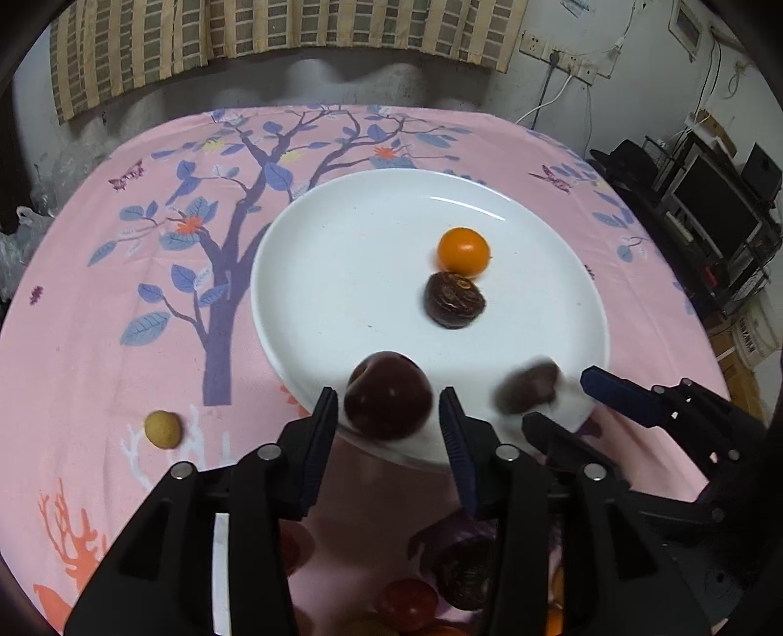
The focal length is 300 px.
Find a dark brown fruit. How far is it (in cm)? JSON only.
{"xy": [390, 394], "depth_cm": 11.1}
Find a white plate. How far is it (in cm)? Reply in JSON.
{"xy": [343, 265], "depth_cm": 21.7}
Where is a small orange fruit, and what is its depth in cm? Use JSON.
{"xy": [463, 250], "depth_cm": 20.1}
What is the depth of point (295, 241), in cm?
20.4
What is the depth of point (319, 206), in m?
0.22
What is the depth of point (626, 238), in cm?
31.0
